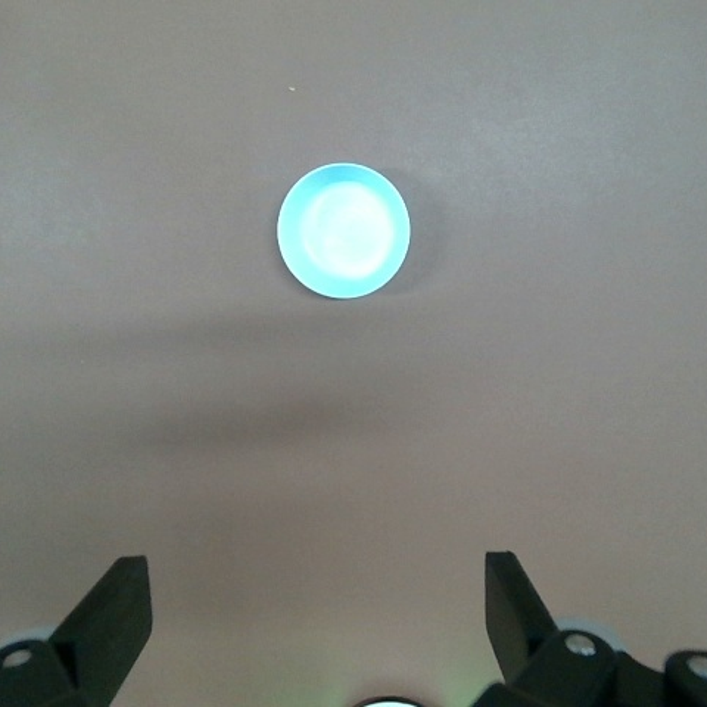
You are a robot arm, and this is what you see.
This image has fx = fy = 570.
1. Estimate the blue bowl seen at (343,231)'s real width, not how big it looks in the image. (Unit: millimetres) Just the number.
122
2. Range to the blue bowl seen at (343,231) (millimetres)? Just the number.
545
